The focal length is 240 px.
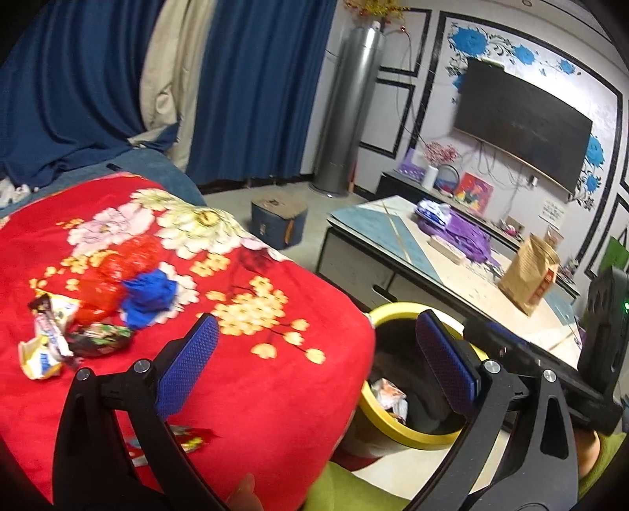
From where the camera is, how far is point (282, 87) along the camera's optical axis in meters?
1.706

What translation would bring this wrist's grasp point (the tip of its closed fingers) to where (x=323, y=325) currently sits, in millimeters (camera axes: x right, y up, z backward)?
(10, -47, -125)

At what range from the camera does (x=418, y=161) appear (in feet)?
6.597

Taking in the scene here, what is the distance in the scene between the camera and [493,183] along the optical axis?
62.96 inches

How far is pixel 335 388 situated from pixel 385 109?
2516 mm

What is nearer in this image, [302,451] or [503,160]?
[302,451]

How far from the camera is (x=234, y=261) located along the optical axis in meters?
0.305

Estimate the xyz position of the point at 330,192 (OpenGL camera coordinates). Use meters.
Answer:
(0.166, 0.586, -2.419)

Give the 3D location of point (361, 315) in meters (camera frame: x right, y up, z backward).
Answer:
(0.059, -0.082, -0.291)

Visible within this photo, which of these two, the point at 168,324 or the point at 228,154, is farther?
the point at 228,154

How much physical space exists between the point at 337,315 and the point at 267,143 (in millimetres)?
2014

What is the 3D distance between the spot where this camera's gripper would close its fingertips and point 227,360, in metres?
0.117

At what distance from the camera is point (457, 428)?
255 mm

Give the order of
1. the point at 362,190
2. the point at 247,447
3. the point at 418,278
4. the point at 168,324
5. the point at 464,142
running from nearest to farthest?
1. the point at 247,447
2. the point at 168,324
3. the point at 418,278
4. the point at 464,142
5. the point at 362,190

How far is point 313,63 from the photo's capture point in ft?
5.526

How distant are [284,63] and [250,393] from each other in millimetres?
2187

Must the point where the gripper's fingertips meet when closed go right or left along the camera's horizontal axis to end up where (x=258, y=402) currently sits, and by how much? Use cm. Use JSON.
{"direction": "left", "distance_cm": 4.5}

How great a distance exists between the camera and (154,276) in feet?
0.630

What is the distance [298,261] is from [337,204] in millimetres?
1069

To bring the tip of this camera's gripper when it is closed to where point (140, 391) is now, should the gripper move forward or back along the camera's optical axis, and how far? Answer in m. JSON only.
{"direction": "back", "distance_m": 0.081}

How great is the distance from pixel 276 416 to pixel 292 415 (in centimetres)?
1.4

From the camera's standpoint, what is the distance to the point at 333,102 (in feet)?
6.724

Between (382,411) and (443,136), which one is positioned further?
(443,136)

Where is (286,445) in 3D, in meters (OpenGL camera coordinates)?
(-0.022, -0.154, -0.143)

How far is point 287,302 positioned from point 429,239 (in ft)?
2.749

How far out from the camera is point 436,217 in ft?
3.165

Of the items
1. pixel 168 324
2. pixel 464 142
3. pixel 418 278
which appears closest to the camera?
pixel 168 324
